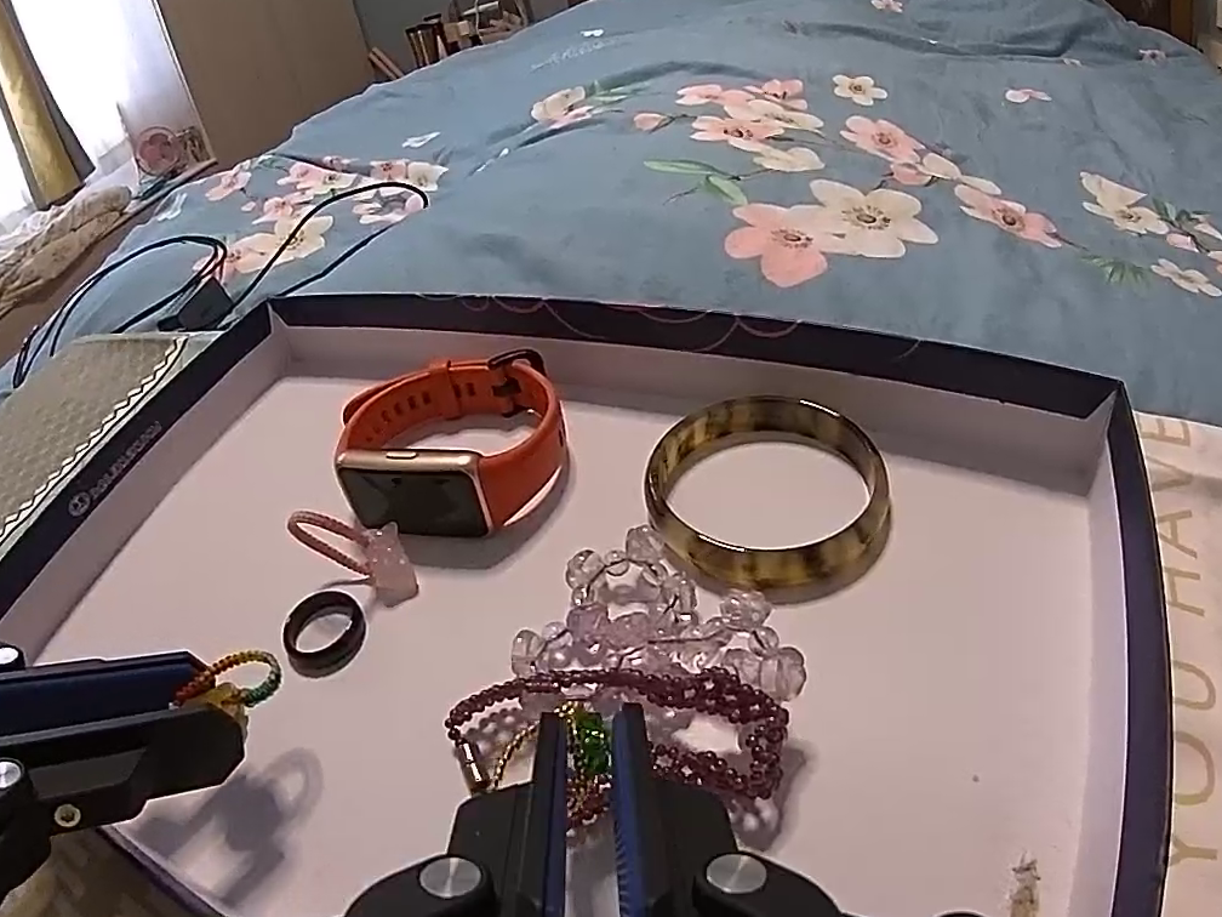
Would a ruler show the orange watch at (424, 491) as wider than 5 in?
nope

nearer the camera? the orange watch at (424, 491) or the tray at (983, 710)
the tray

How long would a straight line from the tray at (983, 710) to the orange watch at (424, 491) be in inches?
5.6 in

